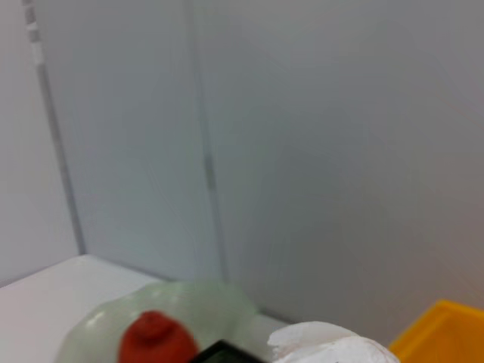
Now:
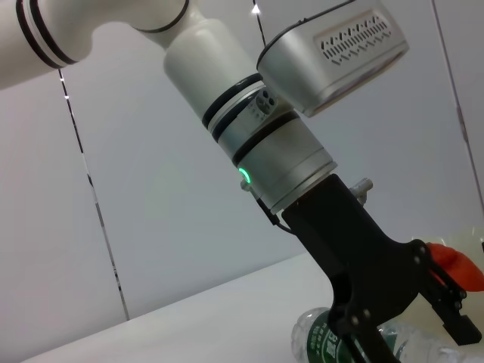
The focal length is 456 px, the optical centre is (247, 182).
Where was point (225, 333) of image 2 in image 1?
out of view
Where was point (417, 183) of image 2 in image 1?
[172, 215]
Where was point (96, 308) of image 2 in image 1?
out of view
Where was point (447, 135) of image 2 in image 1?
[197, 179]
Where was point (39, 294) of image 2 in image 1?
out of view
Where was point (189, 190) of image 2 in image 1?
out of view
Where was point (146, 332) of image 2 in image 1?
out of view
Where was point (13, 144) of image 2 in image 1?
out of view
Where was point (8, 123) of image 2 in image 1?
out of view
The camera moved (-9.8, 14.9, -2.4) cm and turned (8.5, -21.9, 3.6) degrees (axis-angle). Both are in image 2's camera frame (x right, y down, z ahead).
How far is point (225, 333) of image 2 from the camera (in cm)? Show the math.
In image 1: out of view, so can't triangulate
Depth by eye ~ 59.6 cm
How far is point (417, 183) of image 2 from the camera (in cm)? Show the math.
In image 1: (172, 215)
Lens distortion: small
With the camera's turn undone = (172, 215) rotated by (-8.5, 21.9, -3.6) degrees = (354, 285)
Shift in y = 285 - 183 = 102 px
Pixels from centre = 285 - 182 = 103 px
Depth = (focal length * move down - pixels from centre * move ahead) / shift = (456 * 14.9 - 103 * (-2.4)) / 102 = (6794.4 - (-247.2)) / 102 = 7041.6 / 102 = 69.0 cm
